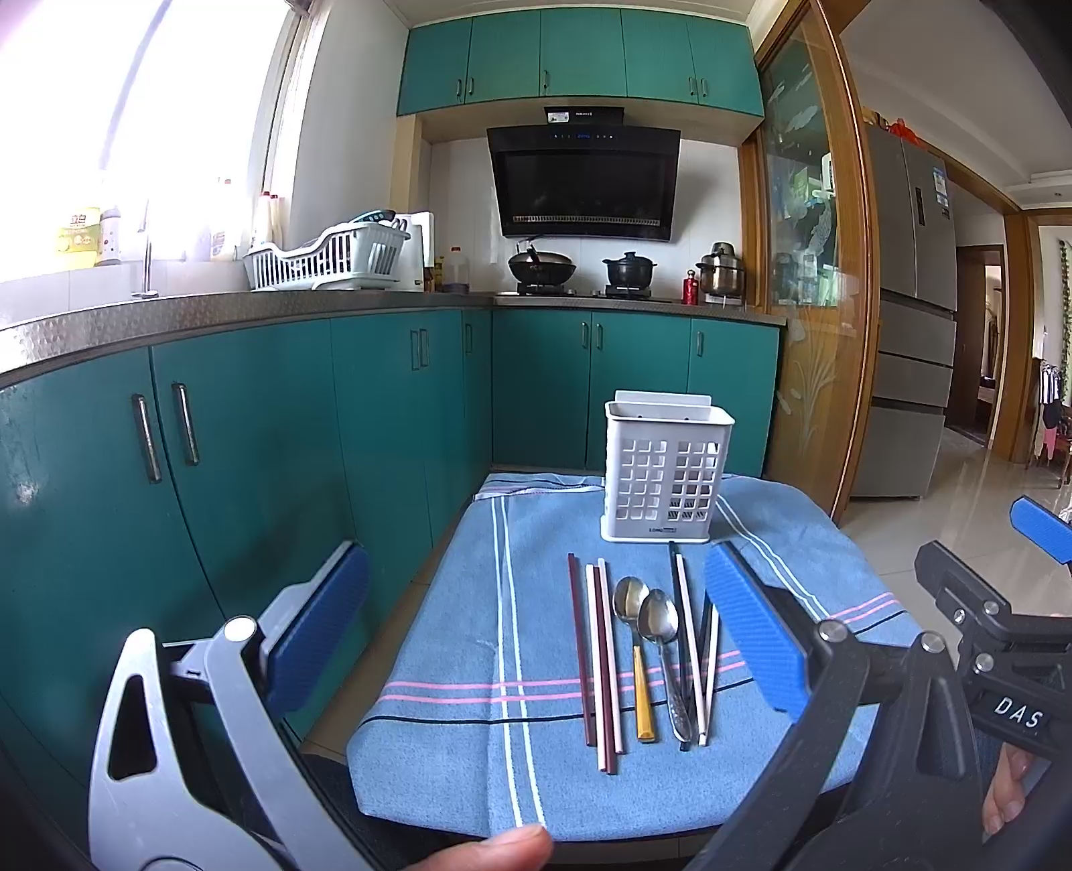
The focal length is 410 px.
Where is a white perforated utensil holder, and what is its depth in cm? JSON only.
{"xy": [668, 443], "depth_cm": 43.9}
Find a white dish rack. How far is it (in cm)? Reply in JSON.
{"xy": [352, 255], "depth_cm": 83.6}
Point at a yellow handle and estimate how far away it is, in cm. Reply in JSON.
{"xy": [645, 730], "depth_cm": 22.5}
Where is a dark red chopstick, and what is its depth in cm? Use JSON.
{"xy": [575, 575], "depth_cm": 42.1}
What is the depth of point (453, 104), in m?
1.515
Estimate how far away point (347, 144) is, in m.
1.270
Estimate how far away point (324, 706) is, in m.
0.592
